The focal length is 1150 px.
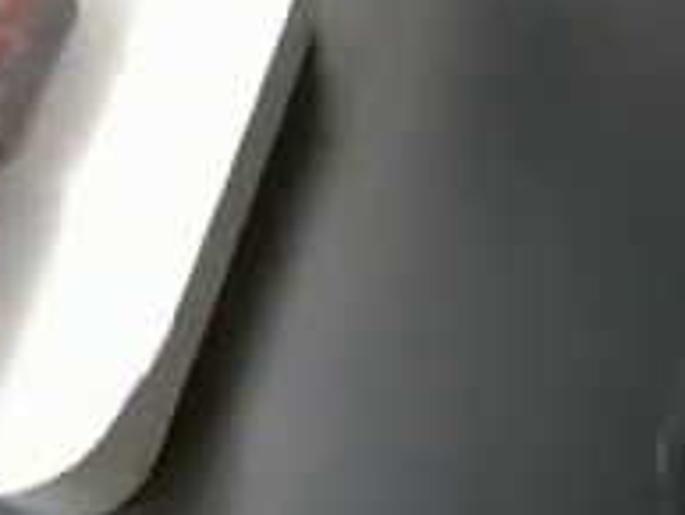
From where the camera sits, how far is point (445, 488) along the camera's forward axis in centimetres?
29.8

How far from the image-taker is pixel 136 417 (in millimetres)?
251

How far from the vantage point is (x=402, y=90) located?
342 millimetres

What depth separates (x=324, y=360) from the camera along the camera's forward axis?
310 mm

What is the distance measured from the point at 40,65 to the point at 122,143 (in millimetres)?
35

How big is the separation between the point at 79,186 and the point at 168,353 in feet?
0.269

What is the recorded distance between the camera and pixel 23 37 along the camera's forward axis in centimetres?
31.1

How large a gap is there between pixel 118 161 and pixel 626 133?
145 mm

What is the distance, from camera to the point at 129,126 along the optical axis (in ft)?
1.087

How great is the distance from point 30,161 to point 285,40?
8.7 cm

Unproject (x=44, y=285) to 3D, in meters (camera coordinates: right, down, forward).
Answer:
(-0.083, 0.008, 0.309)

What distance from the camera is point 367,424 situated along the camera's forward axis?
0.994 feet

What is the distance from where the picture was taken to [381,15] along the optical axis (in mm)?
352

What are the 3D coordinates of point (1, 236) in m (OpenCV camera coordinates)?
(-0.097, -0.006, 0.316)

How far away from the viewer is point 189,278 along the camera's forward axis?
25.8 cm

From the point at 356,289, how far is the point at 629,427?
78 millimetres

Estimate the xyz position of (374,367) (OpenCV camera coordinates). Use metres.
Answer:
(0.007, 0.029, 0.309)
